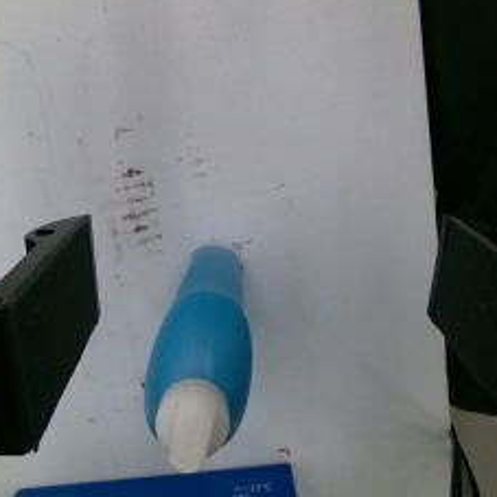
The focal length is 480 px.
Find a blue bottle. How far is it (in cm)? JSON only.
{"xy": [198, 375], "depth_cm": 22.2}
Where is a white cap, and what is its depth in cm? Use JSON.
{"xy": [193, 417], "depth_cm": 20.4}
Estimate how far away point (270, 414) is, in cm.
41.3
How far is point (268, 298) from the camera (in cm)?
39.7
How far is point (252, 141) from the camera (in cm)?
37.8
